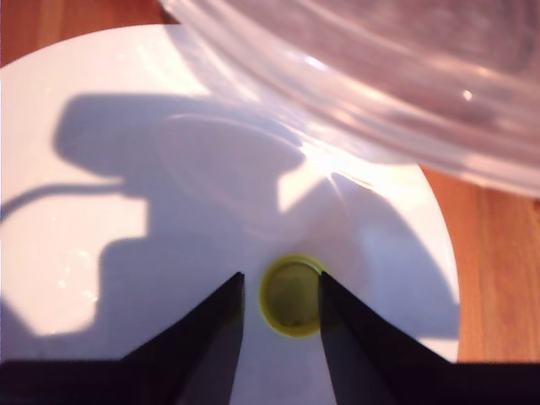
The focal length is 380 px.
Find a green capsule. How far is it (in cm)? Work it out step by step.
Location: (293, 294)
Edges: (286, 335), (293, 255)
Size in the image = √((293 - 286)² + (335 - 255)²) = 80 px
Actual size ≈ 3.0 cm
Distance = focal length · actual size / size in the image = 380 · 3.0 / 80 = 14.2 cm
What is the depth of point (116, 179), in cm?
14.3
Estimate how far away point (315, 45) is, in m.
0.165
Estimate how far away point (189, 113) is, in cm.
15.0
